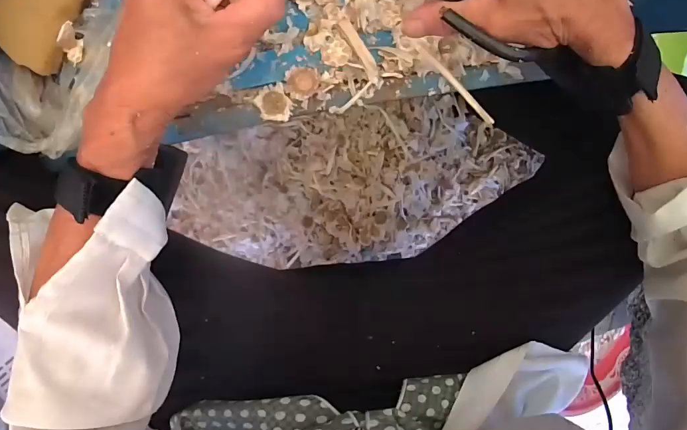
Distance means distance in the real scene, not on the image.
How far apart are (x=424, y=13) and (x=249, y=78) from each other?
0.147 meters

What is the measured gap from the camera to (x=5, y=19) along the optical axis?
20.6cm

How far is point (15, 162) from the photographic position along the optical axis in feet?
0.750

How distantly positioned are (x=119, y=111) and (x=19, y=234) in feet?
0.347

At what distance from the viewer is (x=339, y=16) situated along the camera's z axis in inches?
11.14

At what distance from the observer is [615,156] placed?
26.5 centimetres

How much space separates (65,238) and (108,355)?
2.57 inches

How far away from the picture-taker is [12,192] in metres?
0.224

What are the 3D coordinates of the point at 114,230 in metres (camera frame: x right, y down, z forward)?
(-0.110, 0.009, 0.176)

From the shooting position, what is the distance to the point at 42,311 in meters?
0.161

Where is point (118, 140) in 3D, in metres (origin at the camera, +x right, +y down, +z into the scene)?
(-0.106, -0.034, 0.170)

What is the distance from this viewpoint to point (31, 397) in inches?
6.18

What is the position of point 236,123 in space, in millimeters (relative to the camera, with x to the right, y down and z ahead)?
(-82, -71, 301)

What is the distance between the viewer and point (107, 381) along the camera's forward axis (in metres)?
0.178

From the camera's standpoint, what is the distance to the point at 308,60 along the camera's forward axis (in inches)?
11.50

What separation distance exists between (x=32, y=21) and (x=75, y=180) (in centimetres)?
18.2
